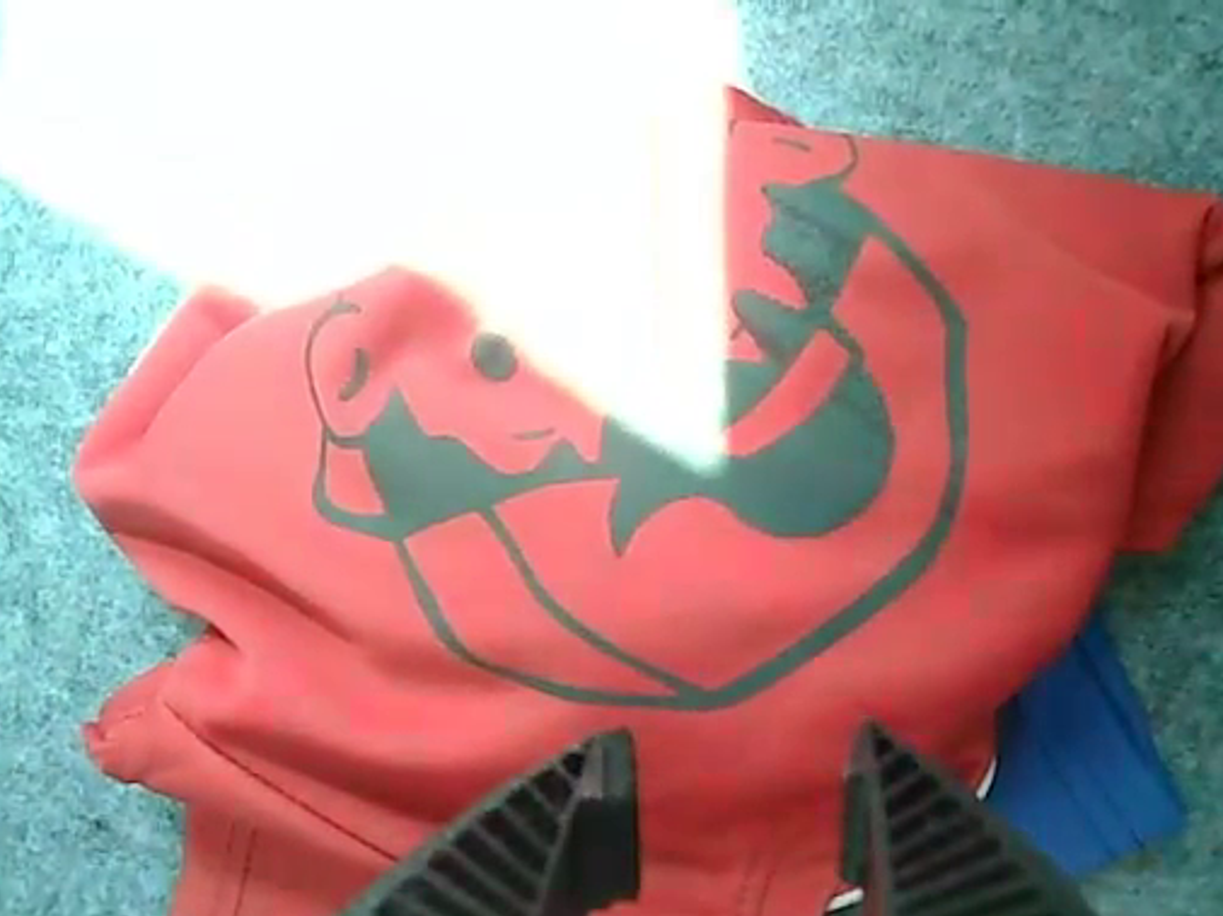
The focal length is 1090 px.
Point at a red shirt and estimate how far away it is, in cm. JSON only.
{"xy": [648, 532], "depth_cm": 20.7}
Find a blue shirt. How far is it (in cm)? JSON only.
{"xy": [1096, 774], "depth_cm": 23.8}
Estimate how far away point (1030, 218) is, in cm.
21.0
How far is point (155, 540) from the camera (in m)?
0.245
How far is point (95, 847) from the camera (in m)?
0.287
